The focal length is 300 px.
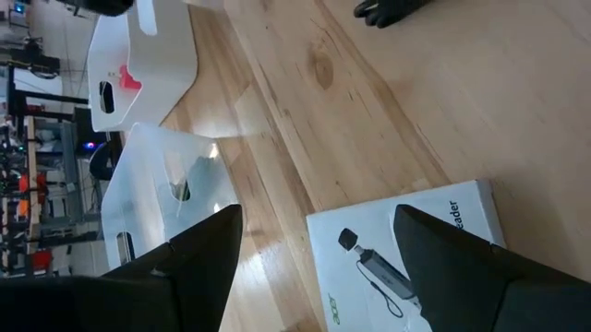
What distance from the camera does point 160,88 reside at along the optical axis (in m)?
0.367

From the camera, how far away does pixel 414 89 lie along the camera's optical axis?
0.180 metres

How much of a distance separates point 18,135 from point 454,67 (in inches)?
164.26

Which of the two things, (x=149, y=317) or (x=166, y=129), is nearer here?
(x=149, y=317)

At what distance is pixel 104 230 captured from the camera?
0.397 m

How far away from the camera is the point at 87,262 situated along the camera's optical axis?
323.2 cm

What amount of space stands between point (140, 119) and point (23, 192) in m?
3.479

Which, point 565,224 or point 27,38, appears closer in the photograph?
point 565,224

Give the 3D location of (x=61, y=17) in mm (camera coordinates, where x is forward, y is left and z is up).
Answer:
(4186, 3341, 2147)

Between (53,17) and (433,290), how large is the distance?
5745 mm

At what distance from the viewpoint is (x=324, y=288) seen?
206 mm

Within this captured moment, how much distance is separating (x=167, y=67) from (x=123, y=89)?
0.185 meters

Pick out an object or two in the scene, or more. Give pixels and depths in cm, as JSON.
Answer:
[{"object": "card", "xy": [377, 237], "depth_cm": 17.8}]

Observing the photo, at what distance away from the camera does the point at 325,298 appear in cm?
20.7

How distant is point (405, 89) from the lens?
18.3cm

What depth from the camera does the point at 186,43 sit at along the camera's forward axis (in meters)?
0.368

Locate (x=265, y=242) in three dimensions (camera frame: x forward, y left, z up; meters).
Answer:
(0.281, 0.030, -0.069)
